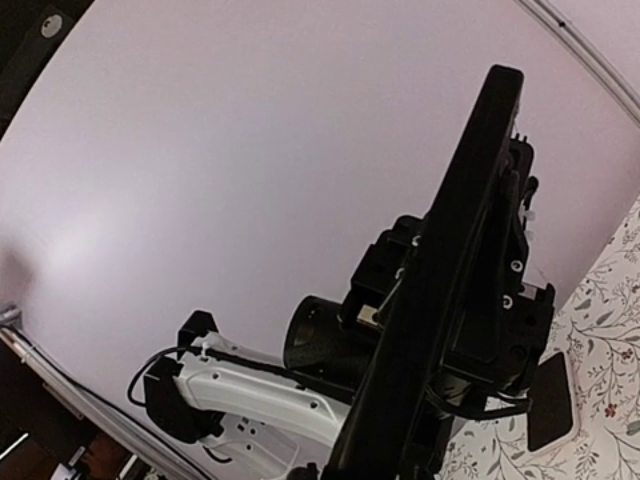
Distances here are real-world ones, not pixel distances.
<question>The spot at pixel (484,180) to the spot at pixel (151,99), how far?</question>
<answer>26.6 in</answer>
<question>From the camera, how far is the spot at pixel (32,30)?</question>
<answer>79.7 in</answer>
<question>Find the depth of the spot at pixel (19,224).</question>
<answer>27.2 in</answer>
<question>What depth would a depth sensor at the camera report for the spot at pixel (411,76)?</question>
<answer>26.4 in</answer>
